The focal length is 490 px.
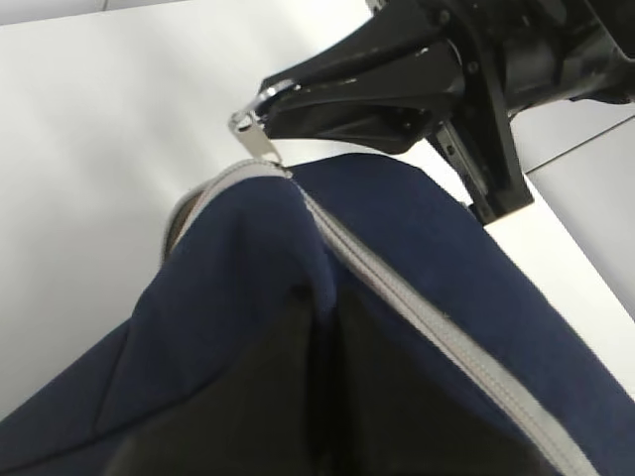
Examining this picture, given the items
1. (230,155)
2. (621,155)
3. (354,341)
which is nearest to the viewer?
(354,341)

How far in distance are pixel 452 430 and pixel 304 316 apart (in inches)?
1.66

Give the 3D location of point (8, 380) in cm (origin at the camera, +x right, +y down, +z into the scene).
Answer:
(-15.9, 8.1, 25.3)

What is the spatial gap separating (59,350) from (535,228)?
51.5 cm

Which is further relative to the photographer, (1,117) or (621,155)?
(621,155)

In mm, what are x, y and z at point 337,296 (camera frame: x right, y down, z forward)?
(5, 17, 109)

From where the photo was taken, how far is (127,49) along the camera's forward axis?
1.278 feet

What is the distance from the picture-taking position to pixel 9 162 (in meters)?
0.30

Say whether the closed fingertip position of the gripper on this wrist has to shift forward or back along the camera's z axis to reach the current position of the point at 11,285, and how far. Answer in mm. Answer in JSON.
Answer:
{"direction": "forward", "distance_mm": 153}

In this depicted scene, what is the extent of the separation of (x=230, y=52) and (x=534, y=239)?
39.7 cm

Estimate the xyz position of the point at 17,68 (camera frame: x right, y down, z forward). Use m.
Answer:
(-0.202, -0.103, 0.332)

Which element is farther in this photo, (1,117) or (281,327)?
(1,117)

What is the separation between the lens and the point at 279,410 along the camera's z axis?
0.219 feet

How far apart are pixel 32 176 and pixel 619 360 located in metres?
0.60

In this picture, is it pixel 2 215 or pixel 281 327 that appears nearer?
pixel 281 327

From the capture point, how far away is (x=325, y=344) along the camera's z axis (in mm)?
99

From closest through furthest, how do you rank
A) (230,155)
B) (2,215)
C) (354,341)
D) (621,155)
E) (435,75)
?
(354,341), (435,75), (2,215), (230,155), (621,155)

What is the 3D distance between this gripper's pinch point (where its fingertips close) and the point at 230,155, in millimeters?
297

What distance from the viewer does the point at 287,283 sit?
0.373 ft

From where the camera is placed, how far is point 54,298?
28.1 centimetres

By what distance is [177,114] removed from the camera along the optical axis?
38.6cm

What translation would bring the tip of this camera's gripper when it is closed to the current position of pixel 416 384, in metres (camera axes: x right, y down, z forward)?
(0.013, -0.006, -0.044)

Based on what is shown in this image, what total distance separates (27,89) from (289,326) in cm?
32.0

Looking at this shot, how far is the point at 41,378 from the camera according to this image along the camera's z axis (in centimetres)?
26.1

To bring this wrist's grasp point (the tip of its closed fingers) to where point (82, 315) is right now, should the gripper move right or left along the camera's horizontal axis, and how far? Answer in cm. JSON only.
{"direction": "left", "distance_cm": 13.8}

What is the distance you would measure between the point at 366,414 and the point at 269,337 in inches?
1.13

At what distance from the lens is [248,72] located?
450 mm
